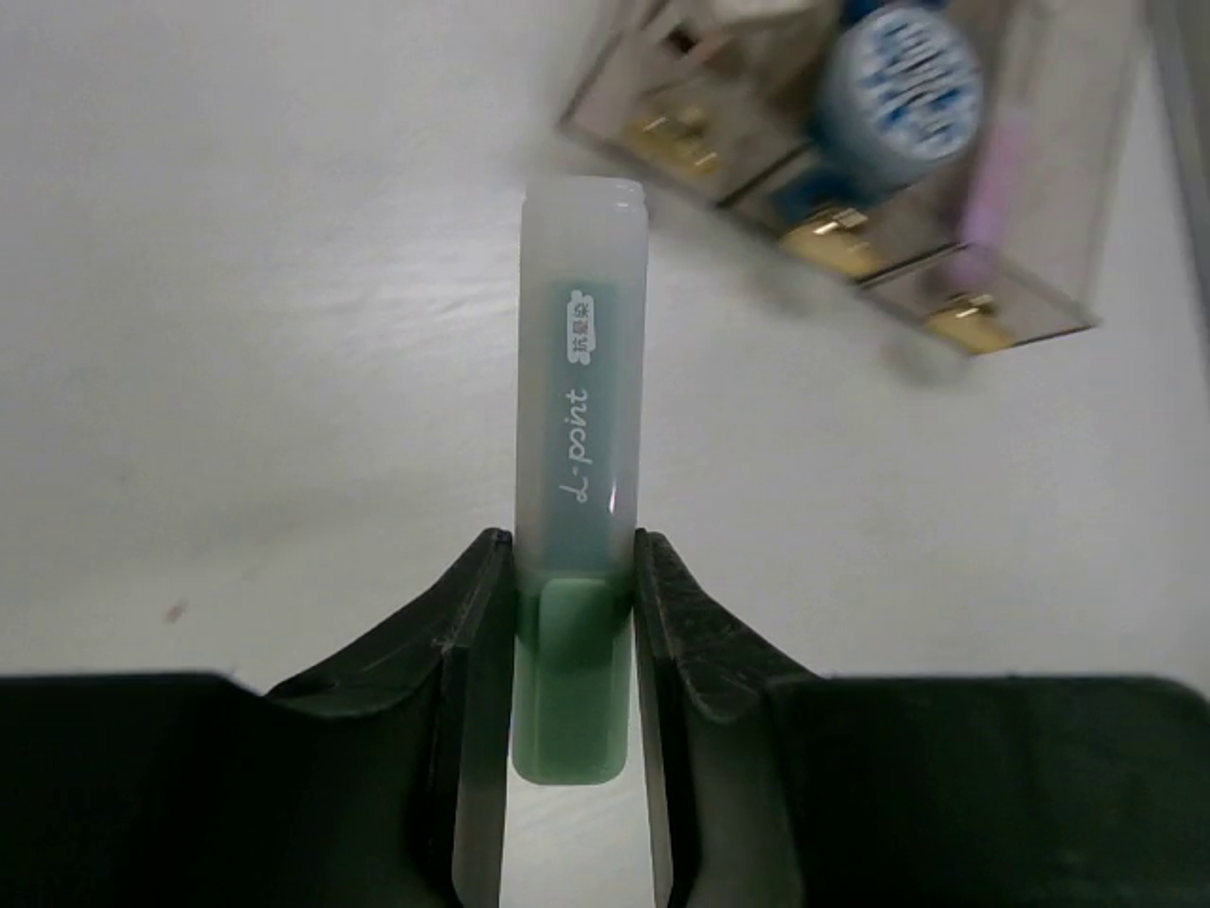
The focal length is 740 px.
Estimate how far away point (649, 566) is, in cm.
11.9
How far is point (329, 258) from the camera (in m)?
0.27
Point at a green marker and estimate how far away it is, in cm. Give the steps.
Location: (581, 222)
Endpoints: (564, 784), (587, 177)
Size in pixels = √((587 - 564)² + (784 - 177)²) = 607 px
True size ≈ 10.6 cm
Depth = focal length × true size / size in pixels = 740 × 10.6 / 607 = 12.9 cm
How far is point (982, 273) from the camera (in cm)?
31.4
